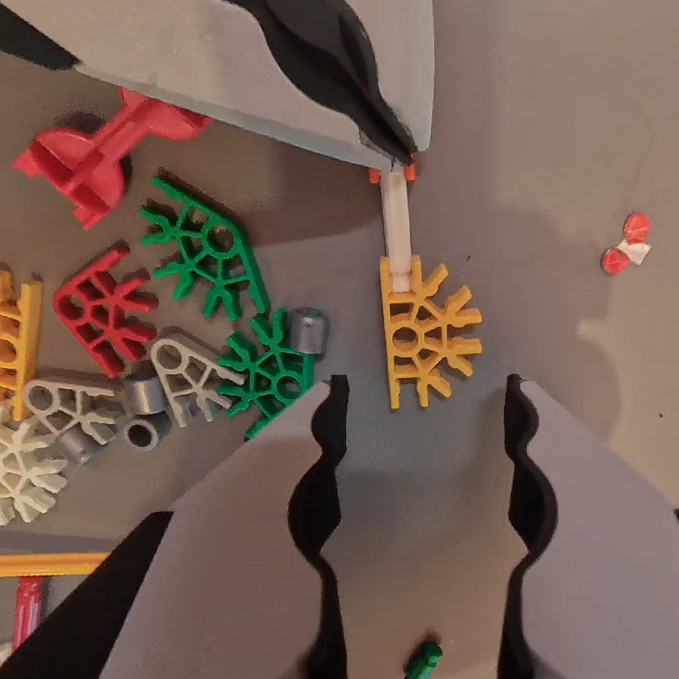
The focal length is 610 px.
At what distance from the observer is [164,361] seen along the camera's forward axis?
0.549 feet

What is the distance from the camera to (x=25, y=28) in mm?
96

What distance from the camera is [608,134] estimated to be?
141mm

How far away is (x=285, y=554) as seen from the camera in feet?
0.268

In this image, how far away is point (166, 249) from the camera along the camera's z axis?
0.540 feet

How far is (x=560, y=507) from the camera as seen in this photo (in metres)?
0.086

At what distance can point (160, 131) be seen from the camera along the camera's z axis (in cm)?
14.8

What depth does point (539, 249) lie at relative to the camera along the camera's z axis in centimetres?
14.9

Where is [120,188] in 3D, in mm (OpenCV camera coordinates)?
(-47, -31, 155)

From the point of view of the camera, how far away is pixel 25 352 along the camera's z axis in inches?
6.72
